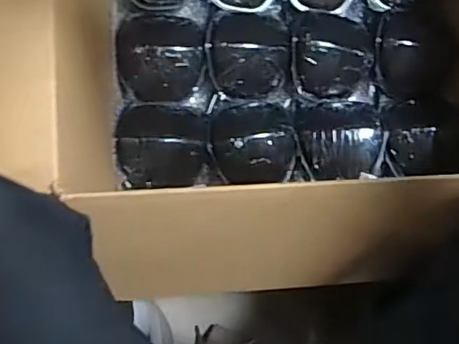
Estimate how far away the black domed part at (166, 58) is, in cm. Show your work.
Opposite edges: (115, 58), (206, 58)
True size ≈ 13.1 cm
Size in pixels = 206 - 115 = 91 px
Focal length ≈ 570 px
Distance from the camera = focal length * true size / size in pixels = 570 * 13.1 / 91 = 82.1 cm
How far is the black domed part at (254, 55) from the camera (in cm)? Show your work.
Opposite edges: (249, 13), (249, 99)
True size ≈ 12.4 cm
Size in pixels = 99 - 13 = 86 px
Distance from the camera = focal length * true size / size in pixels = 570 * 12.4 / 86 = 82.2 cm
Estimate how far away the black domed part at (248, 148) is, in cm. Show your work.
Opposite edges: (210, 144), (297, 144)
True size ≈ 12.4 cm
Size in pixels = 297 - 210 = 87 px
Distance from the camera = focal length * true size / size in pixels = 570 * 12.4 / 87 = 81.2 cm
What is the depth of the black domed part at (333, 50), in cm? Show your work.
Opposite edges: (333, 14), (333, 99)
True size ≈ 12.5 cm
Size in pixels = 99 - 14 = 85 px
Distance from the camera = focal length * true size / size in pixels = 570 * 12.5 / 85 = 83.8 cm
